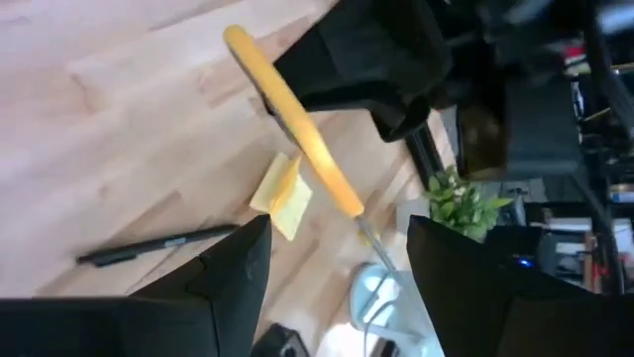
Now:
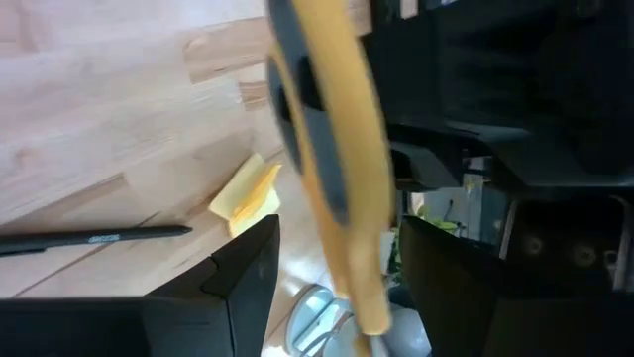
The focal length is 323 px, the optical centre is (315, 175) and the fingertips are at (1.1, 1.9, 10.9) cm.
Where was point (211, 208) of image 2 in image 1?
[252, 205]
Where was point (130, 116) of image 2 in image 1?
[171, 145]
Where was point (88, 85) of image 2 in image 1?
[137, 128]
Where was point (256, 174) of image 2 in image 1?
[283, 169]
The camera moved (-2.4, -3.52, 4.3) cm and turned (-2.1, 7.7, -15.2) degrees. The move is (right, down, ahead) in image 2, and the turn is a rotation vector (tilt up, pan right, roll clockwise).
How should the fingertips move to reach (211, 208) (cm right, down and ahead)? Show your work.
In image 1: (252, 205)
Lens distortion: small
With the camera's turn undone = (252, 205) rotated by (2.1, -7.7, 15.2) degrees = (202, 170)
Parallax in y = 170 - 208 = -38 px
Pixels from centre = 170 - 175 = -5 px
Depth = (focal length * move down - pixels from centre * move ahead) / parallax = (323 * (-3.52) - (-5) * 4.3) / (-38) = (-1136.96 - (-21.5)) / (-38) = -1115.46 / (-38) = 29.4 cm
Right of the camera = (x - centre x) * depth / focal length = (211 - 315) * 29.4 / 323 = -9.5 cm
Down from the camera = (y - centre y) * depth / focal length = (208 - 175) * 29.4 / 323 = 3.0 cm
Offset = (right, down, depth) - fingertips = (-9.5, 3.0, 29.4) - (1.1, 1.9, 10.9) = (-10.6, 1.1, 18.5) cm
Between the fingers? no
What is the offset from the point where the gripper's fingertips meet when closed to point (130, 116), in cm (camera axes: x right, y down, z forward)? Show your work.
In image 1: (171, 145)
Lens distortion: small
With the camera's turn undone = (171, 145) rotated by (2.1, -7.7, 15.2) degrees = (131, 85)
Parallax in y = 85 - 116 = -31 px
Pixels from centre = 85 - 175 = -90 px
Depth = (focal length * move down - pixels from centre * move ahead) / parallax = (323 * (-3.52) - (-90) * 4.3) / (-31) = (-1136.96 - (-387)) / (-31) = -749.96 / (-31) = 24.2 cm
Right of the camera ≈ -14.0 cm
Down from the camera ≈ -4.5 cm
Offset = (right, down, depth) - fingertips = (-14.0, -4.5, 24.2) - (1.1, 1.9, 10.9) = (-15.1, -6.4, 13.3) cm
Between the fingers? no
